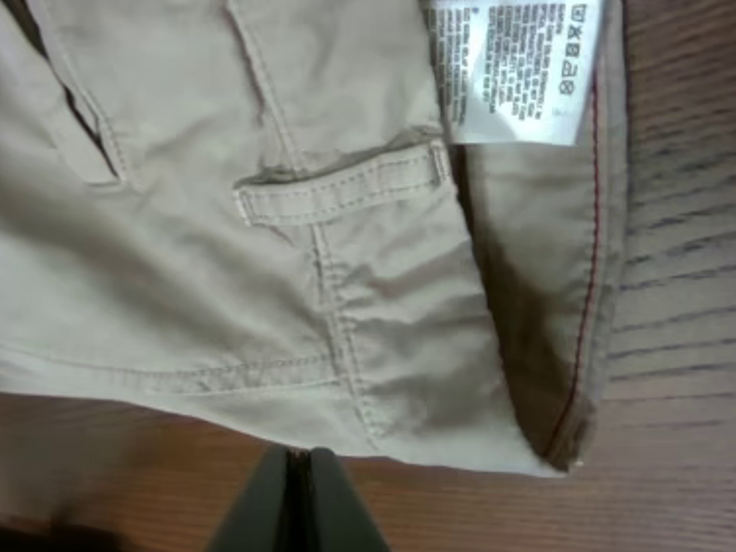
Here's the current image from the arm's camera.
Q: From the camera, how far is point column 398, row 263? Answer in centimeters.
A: 16.7
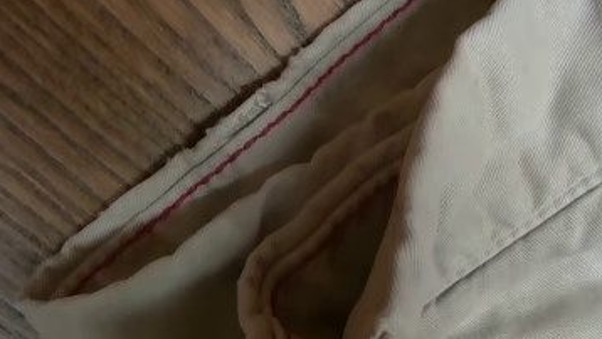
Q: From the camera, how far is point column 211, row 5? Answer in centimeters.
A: 10.7
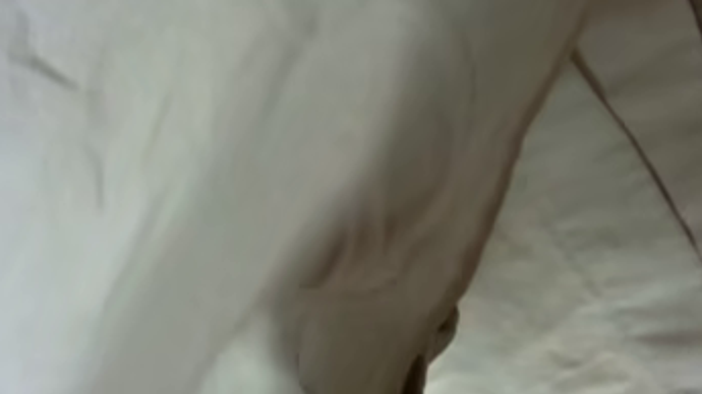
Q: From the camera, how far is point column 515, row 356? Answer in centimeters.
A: 19.7
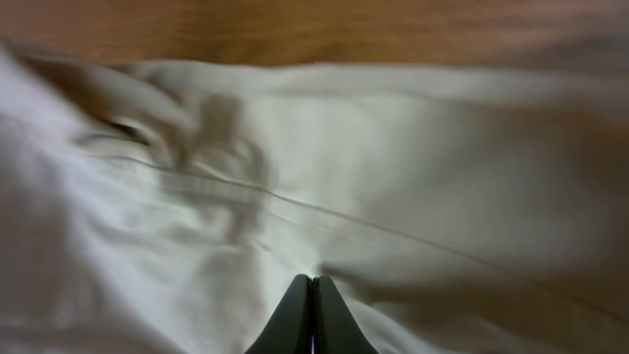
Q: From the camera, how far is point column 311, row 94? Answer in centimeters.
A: 13.8
